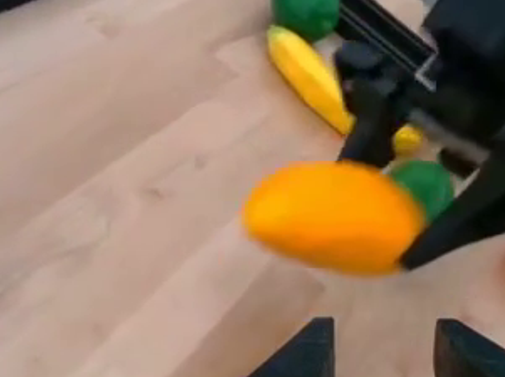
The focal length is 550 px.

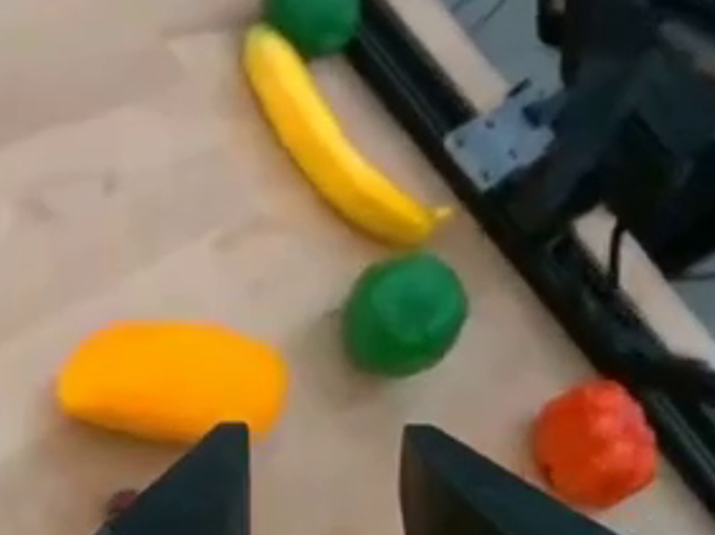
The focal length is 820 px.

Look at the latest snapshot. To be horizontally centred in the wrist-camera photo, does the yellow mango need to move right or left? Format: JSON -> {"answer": "right"}
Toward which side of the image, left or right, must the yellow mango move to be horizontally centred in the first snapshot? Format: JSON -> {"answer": "left"}
